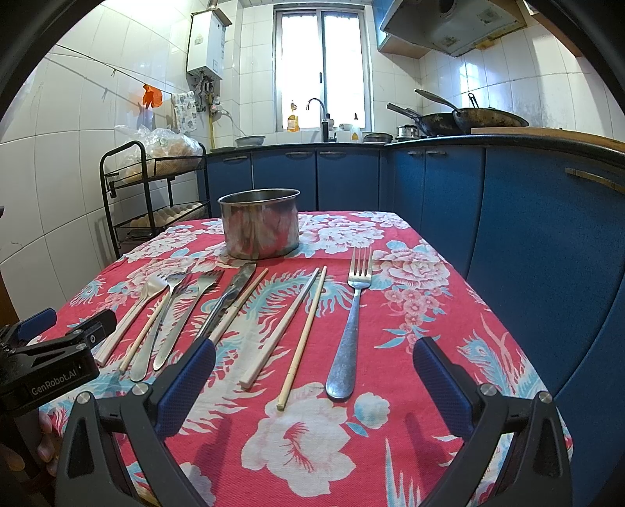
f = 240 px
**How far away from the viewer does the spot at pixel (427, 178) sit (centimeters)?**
Approximately 83.2 cm

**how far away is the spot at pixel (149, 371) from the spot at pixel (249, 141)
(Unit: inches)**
Approximately 62.7 in

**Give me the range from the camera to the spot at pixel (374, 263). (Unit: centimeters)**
Approximately 29.8 cm

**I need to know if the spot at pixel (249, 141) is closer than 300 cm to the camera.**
Yep

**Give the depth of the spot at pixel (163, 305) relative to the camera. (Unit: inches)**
Approximately 8.8 in

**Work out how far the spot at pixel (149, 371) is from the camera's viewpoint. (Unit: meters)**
Approximately 0.140 m

